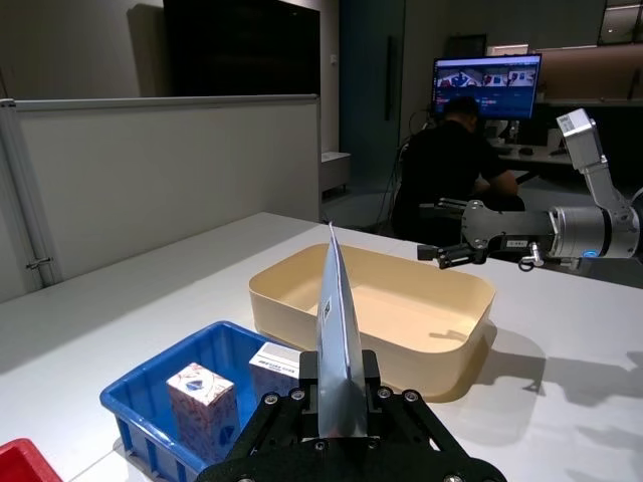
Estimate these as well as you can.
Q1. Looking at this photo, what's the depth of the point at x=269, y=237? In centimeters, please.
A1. 107

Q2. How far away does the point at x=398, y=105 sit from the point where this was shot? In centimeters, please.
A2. 375

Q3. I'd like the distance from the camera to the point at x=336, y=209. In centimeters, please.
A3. 359

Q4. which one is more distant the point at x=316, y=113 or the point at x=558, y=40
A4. point at x=558, y=40

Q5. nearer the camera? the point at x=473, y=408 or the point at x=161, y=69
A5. point at x=473, y=408

